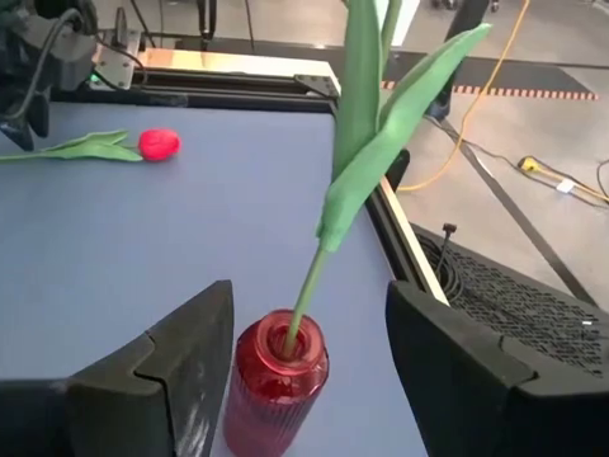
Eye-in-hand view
Work out how far the red vase at [278, 372] is from the camera's viewpoint.
[A] 0.11 m
[B] 0.20 m
[B] 0.20 m

Distance, the red vase at [278, 372] to point [538, 130]?
[A] 1.76 m
[B] 3.22 m
[B] 3.22 m

depth from camera for point [269, 244]
[A] 0.43 m
[B] 0.21 m
[A] 0.43 m

Are the camera and point [538, 130] separated by more than 5 m?
[A] Yes
[B] No
[B] No

Give the depth of point [397, 56] relative to the camera.
[A] 4.85 m
[B] 1.34 m
[C] 3.16 m
[D] 2.06 m
[C] 3.16 m

